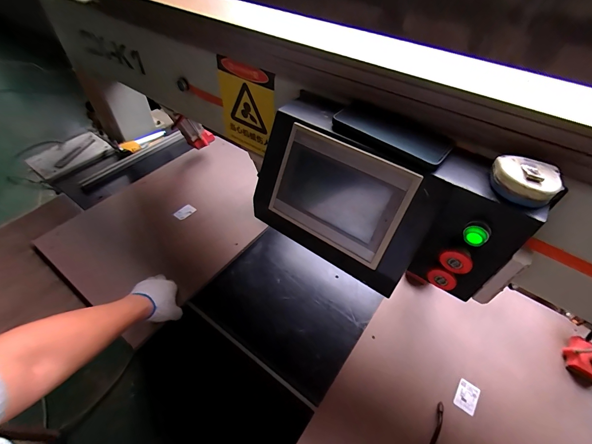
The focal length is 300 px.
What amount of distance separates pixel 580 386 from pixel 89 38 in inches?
55.09

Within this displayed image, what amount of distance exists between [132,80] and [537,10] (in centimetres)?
132.5

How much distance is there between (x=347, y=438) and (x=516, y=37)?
141.3 centimetres

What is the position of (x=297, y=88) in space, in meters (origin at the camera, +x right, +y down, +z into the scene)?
(0.002, -0.230, 0.512)

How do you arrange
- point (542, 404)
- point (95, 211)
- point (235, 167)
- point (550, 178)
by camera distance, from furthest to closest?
point (235, 167), point (95, 211), point (542, 404), point (550, 178)

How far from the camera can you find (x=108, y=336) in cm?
48.8

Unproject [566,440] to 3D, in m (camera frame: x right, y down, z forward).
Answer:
(0.521, 0.419, 0.575)

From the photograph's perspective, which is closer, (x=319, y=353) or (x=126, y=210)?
(x=319, y=353)

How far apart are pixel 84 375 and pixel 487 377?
154.8 cm

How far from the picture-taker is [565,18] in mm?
991

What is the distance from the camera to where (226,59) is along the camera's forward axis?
1.866 ft

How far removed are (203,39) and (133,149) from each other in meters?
0.625

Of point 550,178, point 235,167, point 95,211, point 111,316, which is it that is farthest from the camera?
point 235,167

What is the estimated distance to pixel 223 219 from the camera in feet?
2.916

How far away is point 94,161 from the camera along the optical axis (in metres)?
1.008

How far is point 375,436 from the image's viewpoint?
0.554 m

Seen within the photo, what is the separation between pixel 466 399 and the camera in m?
0.610

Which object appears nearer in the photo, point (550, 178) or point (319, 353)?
point (550, 178)

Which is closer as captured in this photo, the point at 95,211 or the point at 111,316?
the point at 111,316

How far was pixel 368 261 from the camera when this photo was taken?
1.405ft

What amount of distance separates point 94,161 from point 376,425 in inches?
43.79

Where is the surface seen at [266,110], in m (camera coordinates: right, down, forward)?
(-0.059, -0.221, 0.592)

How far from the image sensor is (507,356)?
2.172 feet
